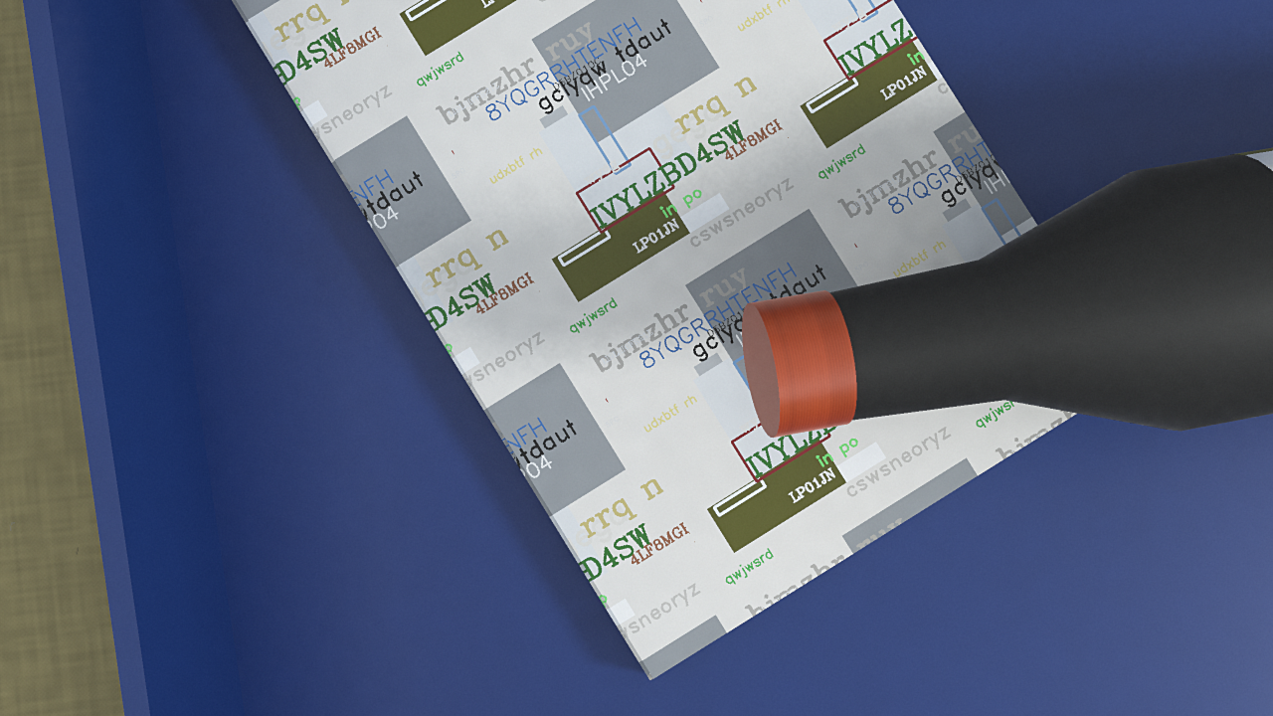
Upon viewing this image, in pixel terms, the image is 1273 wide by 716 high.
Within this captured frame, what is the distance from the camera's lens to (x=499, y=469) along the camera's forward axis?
1.335ft

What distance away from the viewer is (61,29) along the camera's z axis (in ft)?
1.138

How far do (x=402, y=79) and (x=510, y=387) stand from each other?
0.272 ft

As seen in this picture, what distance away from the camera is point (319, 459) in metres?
0.407

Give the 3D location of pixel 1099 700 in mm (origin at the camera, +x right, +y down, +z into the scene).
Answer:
(118, 87, 403)

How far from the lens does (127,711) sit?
13.08 inches

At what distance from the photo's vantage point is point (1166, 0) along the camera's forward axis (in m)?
0.413

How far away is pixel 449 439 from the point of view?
1.336 feet

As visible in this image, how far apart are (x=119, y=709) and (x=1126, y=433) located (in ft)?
0.880

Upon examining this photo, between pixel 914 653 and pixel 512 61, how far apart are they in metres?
0.182

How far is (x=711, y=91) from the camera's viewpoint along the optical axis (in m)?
0.399

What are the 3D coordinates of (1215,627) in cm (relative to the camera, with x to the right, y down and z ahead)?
(14.8, 6.9, 40.4)

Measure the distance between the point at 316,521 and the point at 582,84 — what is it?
0.131 metres

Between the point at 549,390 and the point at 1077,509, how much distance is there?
0.139 metres

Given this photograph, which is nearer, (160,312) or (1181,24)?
(160,312)

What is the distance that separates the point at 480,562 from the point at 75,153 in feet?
0.464

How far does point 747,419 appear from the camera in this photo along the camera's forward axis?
0.395 m

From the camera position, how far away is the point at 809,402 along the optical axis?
0.335 metres

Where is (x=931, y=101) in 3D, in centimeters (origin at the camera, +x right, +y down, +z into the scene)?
(7.4, -6.5, 39.9)
